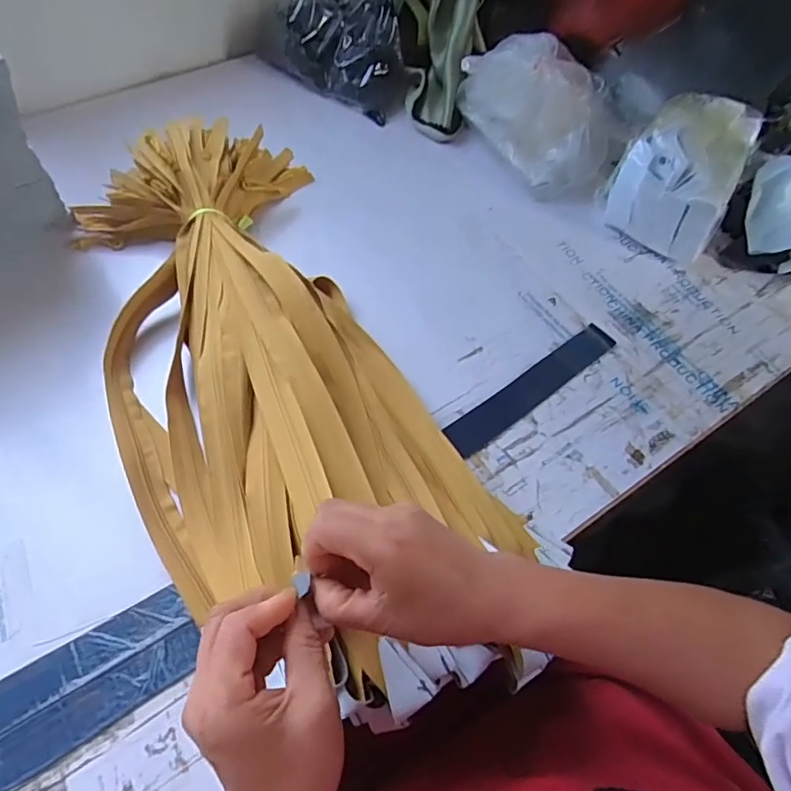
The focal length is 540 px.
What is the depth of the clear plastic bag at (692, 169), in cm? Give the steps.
Edges: (719, 97), (644, 247)
Actual size ≈ 21.8 cm
Size in the image = √((719 − 644)² + (247 − 97)²) = 168 px
Depth = focal length × actual size ÷ size in the image = 540 × 21.8 ÷ 168 = 70.1 cm
